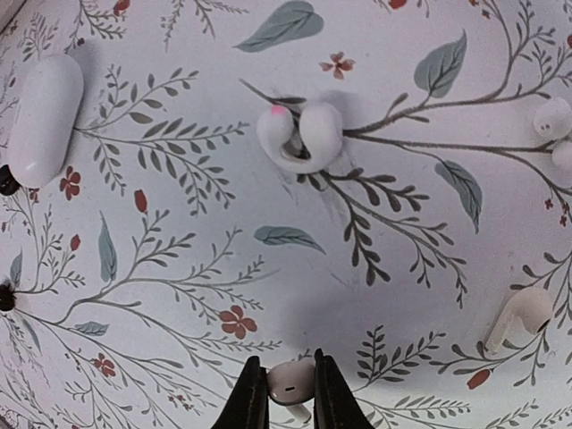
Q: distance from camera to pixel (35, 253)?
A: roughly 13.3 centimeters
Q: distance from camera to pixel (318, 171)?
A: roughly 10.2 centimeters
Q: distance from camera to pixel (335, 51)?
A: roughly 9.8 centimeters
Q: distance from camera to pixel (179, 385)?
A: roughly 11.9 centimeters
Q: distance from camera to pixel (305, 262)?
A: roughly 10.5 centimeters
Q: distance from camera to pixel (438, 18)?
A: roughly 9.0 centimeters
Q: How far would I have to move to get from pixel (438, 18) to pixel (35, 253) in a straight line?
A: roughly 22.8 centimeters
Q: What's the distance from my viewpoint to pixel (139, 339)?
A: roughly 12.1 centimeters
